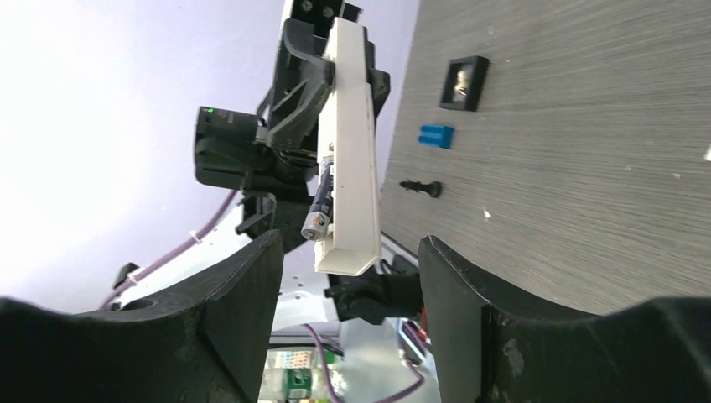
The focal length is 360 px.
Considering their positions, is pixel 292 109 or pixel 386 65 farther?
pixel 386 65

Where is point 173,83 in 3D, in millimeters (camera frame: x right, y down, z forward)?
(-335, -216, 654)

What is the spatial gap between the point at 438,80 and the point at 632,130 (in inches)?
13.29

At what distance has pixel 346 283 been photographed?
0.470 m

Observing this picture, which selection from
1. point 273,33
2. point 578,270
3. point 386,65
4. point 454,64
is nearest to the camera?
point 578,270

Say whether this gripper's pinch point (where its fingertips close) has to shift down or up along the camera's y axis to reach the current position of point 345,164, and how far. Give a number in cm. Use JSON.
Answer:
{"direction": "up", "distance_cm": 3.5}

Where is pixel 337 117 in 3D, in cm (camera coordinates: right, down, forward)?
(-1.0, -4.2, 17.9)

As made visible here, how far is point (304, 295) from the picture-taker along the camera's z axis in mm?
460

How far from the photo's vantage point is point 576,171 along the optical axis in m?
0.334

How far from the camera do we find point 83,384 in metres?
0.046

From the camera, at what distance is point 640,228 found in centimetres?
27.7

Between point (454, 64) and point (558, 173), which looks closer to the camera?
point (558, 173)

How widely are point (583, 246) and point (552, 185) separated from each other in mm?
68

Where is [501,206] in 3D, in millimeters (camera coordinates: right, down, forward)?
(167, 5, 418)

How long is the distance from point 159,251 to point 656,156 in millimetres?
759

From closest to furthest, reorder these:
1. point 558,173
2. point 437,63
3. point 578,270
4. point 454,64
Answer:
point 578,270 → point 558,173 → point 454,64 → point 437,63

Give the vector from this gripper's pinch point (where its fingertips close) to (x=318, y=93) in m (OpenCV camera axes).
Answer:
(-0.018, -0.075, 0.043)

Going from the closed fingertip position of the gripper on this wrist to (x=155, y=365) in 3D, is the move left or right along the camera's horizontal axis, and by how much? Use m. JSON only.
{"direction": "left", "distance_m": 0.029}

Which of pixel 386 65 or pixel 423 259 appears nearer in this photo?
pixel 423 259

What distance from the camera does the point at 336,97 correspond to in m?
0.185

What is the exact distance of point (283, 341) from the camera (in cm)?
80.8

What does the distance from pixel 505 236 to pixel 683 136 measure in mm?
186

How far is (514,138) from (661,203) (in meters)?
0.171

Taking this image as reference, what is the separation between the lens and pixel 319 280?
0.476 m

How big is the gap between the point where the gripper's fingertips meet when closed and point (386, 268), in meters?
0.499

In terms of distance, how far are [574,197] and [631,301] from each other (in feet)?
0.326

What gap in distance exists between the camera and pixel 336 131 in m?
0.175
